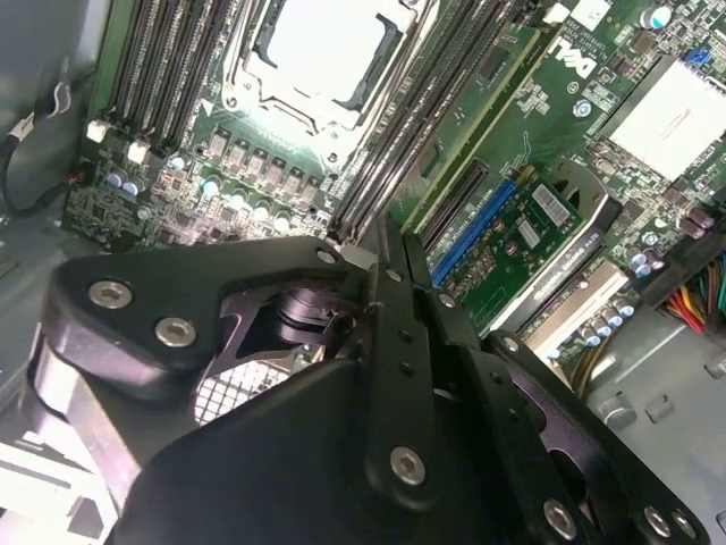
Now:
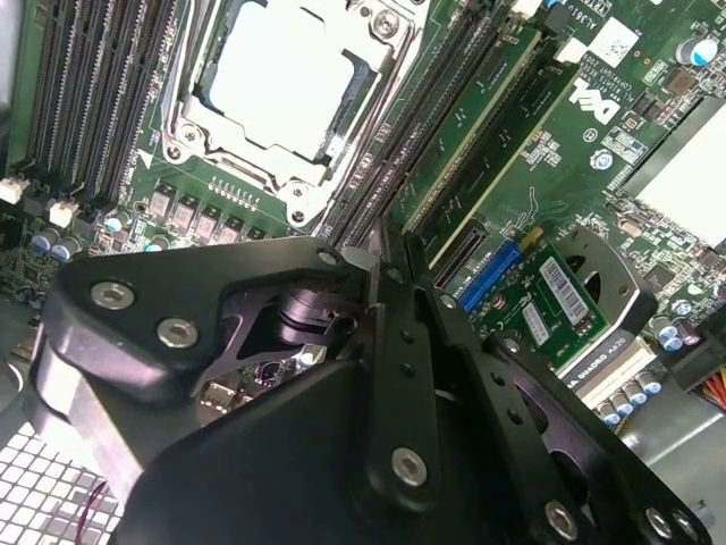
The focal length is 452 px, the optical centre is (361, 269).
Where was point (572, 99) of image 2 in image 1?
[558, 57]
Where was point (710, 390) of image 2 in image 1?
[673, 305]
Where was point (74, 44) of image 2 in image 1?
[158, 8]
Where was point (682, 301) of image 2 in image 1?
[650, 233]
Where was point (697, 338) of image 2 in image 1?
[662, 263]
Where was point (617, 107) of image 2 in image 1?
[594, 64]
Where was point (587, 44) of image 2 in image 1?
[570, 10]
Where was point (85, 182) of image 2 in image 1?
[156, 127]
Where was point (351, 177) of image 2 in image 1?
[378, 123]
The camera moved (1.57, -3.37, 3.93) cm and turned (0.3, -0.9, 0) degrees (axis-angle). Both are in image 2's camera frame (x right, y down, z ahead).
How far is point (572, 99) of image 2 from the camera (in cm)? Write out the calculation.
In image 1: (558, 57)
Lens distortion: small
Without the rotation = (558, 57) rotated by (-0.3, 0.9, 0) degrees = (566, 58)
Disparity in y = 58 - 99 = -41 px
Pixels from centre = 58 - 269 = -211 px
Depth = (focal length × move down - pixels from centre × move ahead) / disparity = (452 × (-3.37) - (-211) × 3.93) / (-41) = (-1523.24 - (-829.23)) / (-41) = -694.01 / (-41) = 16.9 cm
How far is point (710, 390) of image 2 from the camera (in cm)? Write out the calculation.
In image 1: (673, 305)
Lens distortion: small
Without the rotation = (673, 305) rotated by (-0.3, 0.9, 0) degrees = (684, 308)
Disparity in y = 308 - 390 = -82 px
Pixels from centre = 308 - 269 = 39 px
Depth = (focal length × move down - pixels from centre × move ahead) / disparity = (452 × (-3.37) - 39 × 3.93) / (-82) = (-1523.24 - 153.27) / (-82) = -1676.51 / (-82) = 20.4 cm
